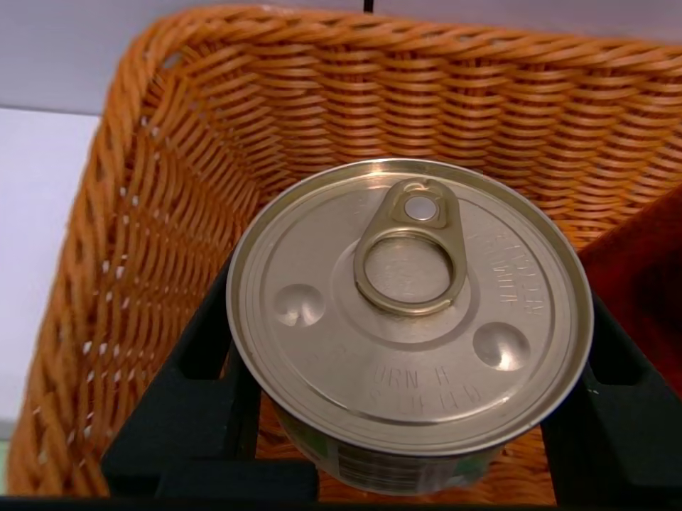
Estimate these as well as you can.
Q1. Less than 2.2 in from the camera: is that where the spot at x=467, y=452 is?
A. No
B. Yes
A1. A.

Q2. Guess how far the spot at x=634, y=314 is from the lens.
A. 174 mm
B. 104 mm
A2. B.

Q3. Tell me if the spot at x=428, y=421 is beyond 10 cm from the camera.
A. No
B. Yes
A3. A.

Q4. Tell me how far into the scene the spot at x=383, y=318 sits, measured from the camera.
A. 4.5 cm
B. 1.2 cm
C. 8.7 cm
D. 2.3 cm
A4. C.

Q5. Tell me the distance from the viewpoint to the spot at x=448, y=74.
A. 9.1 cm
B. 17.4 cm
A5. B.

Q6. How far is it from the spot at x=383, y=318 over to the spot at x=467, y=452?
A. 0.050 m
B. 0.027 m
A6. B.

